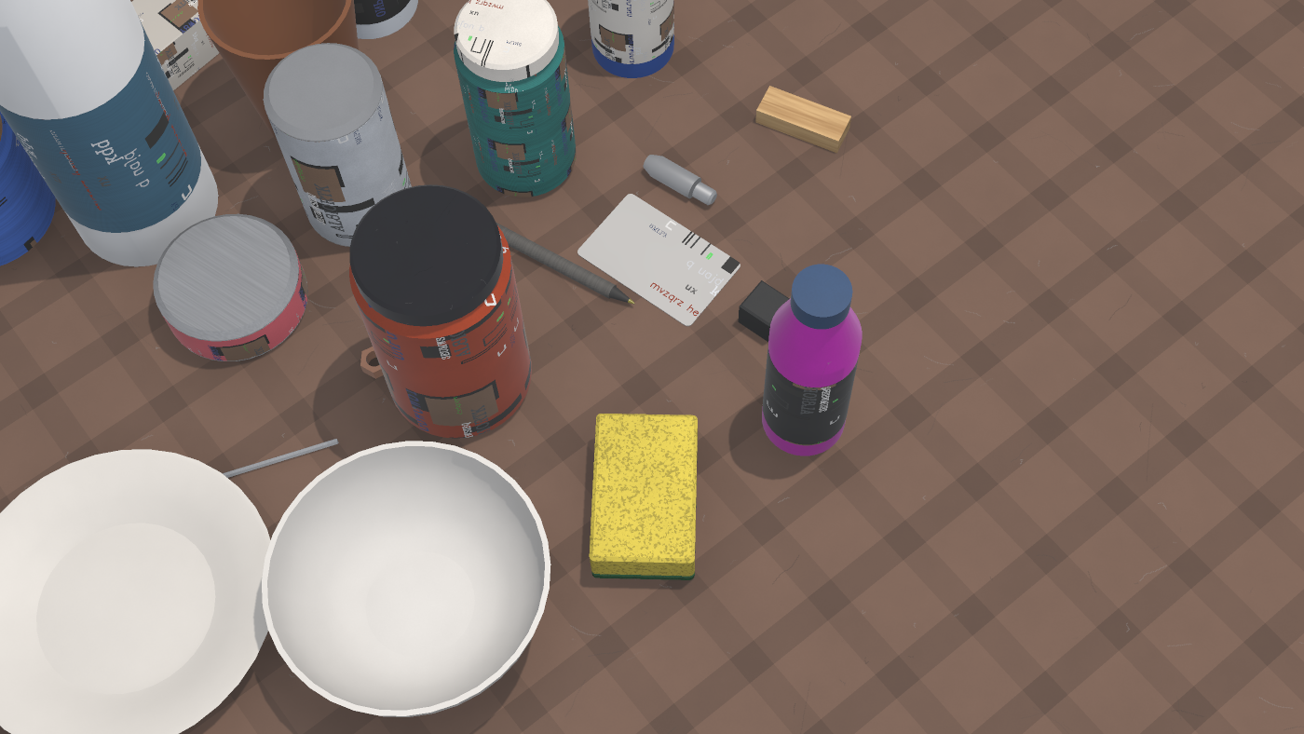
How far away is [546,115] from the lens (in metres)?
0.951

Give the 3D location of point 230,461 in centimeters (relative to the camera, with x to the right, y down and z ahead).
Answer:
(-24.2, 5.4, 94.9)

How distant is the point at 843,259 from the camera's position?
3.279ft

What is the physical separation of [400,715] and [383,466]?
0.143 metres

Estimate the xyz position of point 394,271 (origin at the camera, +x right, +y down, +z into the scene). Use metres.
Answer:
(-0.129, -0.048, 0.829)

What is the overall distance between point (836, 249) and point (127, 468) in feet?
1.419

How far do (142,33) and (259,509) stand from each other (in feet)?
0.882

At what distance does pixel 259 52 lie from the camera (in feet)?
3.372

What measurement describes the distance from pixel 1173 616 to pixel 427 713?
1.319 feet

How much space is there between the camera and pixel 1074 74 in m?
1.056

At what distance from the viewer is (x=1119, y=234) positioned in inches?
39.49

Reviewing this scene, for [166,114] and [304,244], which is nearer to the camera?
[166,114]

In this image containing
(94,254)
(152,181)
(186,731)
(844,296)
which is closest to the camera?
(844,296)

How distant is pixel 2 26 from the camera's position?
2.622 feet

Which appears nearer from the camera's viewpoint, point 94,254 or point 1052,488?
point 1052,488

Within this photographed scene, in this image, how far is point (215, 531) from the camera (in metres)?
0.919

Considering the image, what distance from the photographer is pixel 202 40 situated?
1056mm
